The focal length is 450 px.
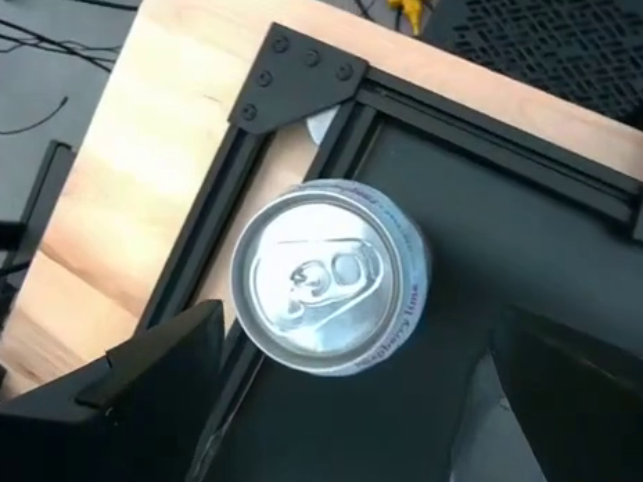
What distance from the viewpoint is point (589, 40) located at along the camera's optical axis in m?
0.456

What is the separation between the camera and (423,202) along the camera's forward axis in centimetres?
25.0

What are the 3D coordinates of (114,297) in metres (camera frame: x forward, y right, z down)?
(0.298, -0.139, 0.038)

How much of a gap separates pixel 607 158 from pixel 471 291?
0.309ft

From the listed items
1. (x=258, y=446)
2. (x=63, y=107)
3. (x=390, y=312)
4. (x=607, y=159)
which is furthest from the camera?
(x=63, y=107)

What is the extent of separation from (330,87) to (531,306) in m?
0.157

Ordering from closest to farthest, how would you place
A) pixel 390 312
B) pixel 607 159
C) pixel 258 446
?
1. pixel 390 312
2. pixel 607 159
3. pixel 258 446

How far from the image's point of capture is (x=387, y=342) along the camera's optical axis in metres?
0.133

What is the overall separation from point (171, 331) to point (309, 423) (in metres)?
0.202

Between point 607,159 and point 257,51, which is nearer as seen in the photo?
point 607,159

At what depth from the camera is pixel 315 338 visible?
0.132m

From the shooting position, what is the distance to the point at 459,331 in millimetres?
244

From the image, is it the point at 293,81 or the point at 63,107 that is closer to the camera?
the point at 293,81

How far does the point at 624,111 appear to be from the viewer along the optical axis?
450 mm

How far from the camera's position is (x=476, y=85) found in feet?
0.790

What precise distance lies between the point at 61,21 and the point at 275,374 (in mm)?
1483

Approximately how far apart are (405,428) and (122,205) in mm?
227

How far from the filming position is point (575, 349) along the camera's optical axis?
0.078 meters

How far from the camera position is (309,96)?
0.242m

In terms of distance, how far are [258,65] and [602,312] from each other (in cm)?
22.3

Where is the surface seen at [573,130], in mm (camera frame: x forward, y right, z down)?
(229, 128, -56)

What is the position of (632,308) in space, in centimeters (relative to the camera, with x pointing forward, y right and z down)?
(22.5, 15.6, 3.4)

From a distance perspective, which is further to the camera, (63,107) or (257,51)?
(63,107)
